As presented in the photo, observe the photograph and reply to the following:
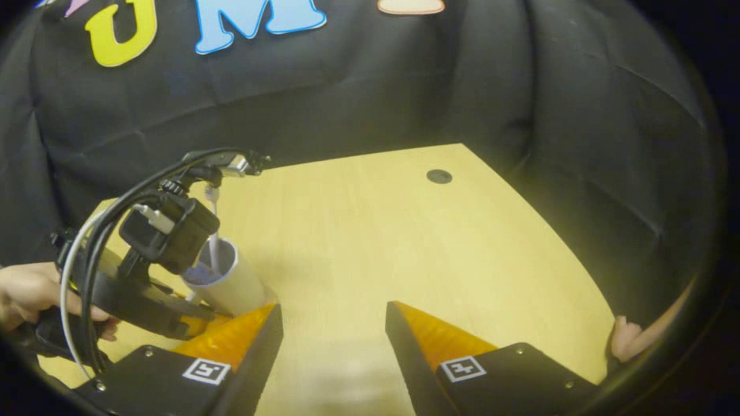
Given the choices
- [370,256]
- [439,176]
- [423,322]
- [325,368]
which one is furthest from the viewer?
[439,176]

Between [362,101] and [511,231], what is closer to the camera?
[511,231]

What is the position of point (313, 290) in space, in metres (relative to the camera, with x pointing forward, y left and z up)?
(0.327, 0.074, -0.130)

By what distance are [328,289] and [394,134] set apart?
457mm

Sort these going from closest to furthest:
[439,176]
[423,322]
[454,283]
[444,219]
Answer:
[423,322], [454,283], [444,219], [439,176]

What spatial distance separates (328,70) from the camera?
1.601 feet

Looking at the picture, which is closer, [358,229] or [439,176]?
[358,229]

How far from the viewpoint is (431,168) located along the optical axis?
1.868ft

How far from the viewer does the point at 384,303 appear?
1.028 ft

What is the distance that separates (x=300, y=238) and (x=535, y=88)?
0.778 meters

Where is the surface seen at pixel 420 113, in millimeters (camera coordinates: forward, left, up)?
(587, -133, 263)

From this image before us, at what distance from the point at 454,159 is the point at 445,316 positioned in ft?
1.444

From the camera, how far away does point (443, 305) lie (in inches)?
12.04

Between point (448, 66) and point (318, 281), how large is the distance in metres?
0.600

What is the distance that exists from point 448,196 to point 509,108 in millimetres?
401

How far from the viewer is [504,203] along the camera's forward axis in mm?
457

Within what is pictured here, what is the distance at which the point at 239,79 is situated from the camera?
1.510 feet

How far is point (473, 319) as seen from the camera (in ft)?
0.924

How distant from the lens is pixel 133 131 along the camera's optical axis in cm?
43.8

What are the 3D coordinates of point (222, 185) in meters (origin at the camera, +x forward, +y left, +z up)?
(0.532, 0.350, 0.060)

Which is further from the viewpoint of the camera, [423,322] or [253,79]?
[253,79]

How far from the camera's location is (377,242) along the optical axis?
15.62 inches

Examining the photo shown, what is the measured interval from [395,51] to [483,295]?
0.570 meters
